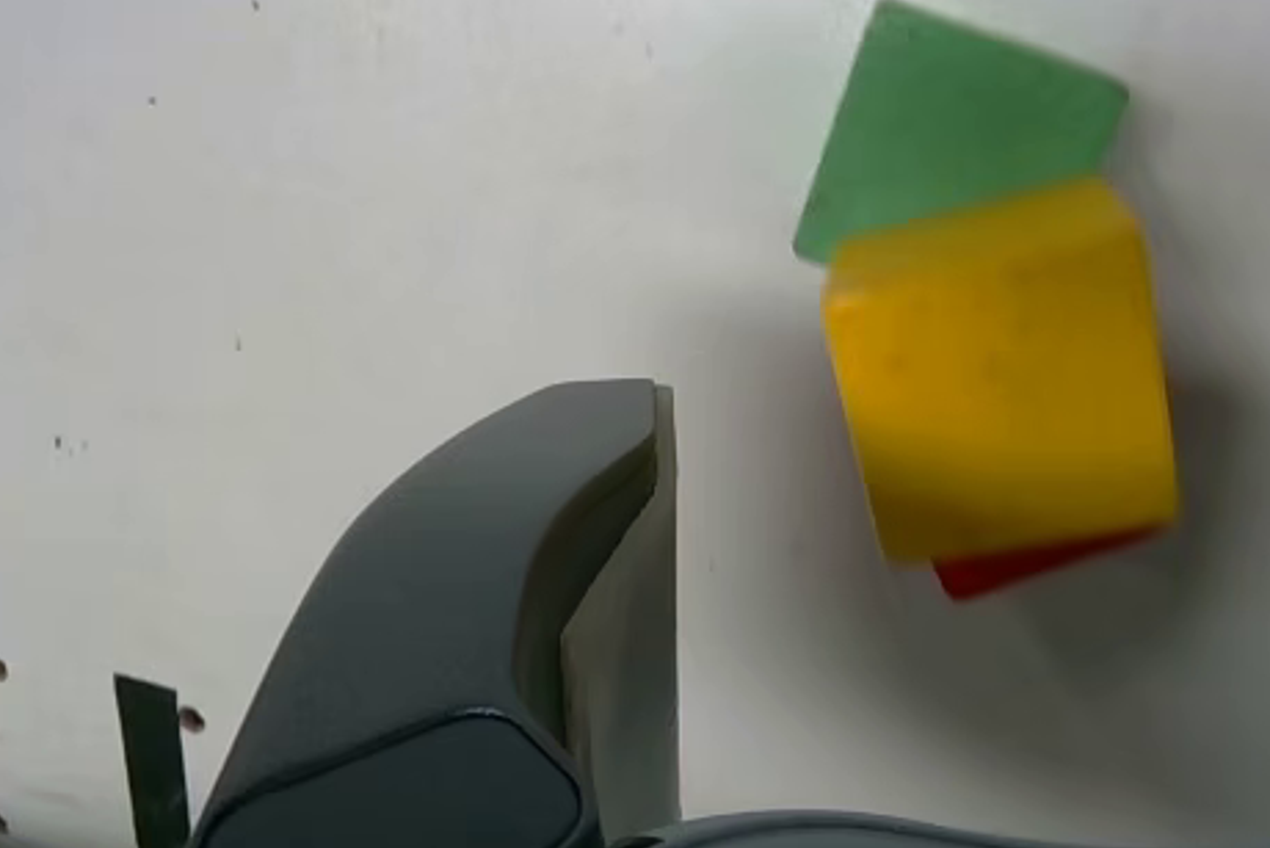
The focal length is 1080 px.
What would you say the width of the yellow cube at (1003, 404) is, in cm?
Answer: About 4.6 cm, judging by the image.
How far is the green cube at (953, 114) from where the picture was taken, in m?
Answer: 0.194 m from the camera.
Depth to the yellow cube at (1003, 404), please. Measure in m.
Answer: The camera is 0.164 m from the yellow cube at (1003, 404).
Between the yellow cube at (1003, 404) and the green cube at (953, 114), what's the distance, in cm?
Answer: roughly 6.4 cm
